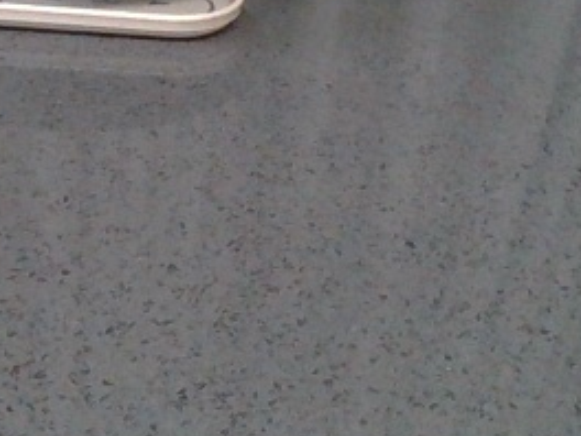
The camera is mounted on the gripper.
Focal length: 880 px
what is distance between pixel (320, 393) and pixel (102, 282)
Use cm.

7.5 centimetres.

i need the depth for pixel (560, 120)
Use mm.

392 millimetres.

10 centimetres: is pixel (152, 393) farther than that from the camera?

Yes.

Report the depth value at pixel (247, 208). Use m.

0.314 metres.

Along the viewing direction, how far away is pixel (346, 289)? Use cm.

28.4 centimetres.

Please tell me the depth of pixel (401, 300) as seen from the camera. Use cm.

28.4 centimetres.

